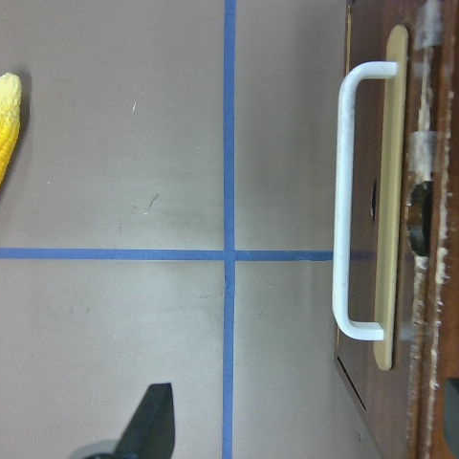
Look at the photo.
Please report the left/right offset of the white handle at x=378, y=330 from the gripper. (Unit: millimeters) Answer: Right: 54 mm
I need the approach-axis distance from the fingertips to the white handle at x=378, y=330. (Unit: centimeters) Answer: 11.9 cm
